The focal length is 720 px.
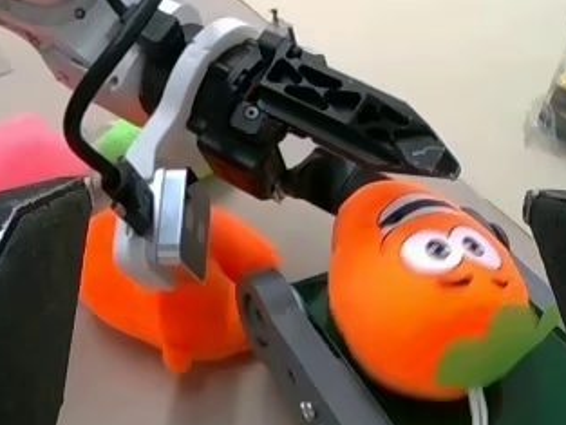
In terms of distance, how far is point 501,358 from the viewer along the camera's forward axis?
25.9 centimetres

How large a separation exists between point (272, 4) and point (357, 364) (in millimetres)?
486

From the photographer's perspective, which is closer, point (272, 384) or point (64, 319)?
point (64, 319)

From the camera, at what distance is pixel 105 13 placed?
0.956ft

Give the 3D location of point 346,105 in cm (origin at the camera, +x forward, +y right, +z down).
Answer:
(26.4, 2.3, -4.0)

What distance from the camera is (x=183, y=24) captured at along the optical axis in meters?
0.301

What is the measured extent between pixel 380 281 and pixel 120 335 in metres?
0.146

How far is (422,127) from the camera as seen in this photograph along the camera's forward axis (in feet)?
0.857

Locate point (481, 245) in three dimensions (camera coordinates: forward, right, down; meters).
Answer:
(0.259, 0.071, 0.011)

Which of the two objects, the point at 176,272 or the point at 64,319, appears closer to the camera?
the point at 64,319

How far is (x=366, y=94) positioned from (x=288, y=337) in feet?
0.314

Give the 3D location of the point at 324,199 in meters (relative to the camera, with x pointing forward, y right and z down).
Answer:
(0.323, 0.018, -0.006)

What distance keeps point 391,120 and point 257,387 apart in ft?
0.468

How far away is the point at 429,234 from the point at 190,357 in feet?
0.403

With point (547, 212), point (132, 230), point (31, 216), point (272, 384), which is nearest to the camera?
point (31, 216)

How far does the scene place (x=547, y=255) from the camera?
0.100 m

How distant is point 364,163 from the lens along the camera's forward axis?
26.6cm

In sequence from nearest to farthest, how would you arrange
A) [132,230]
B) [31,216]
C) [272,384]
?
1. [31,216]
2. [132,230]
3. [272,384]

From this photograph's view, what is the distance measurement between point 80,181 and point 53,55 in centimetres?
22.9

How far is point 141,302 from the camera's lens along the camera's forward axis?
12.56 inches

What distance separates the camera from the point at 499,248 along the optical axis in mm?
263

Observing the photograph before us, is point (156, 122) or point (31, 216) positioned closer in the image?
point (31, 216)

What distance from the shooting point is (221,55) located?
0.901 feet
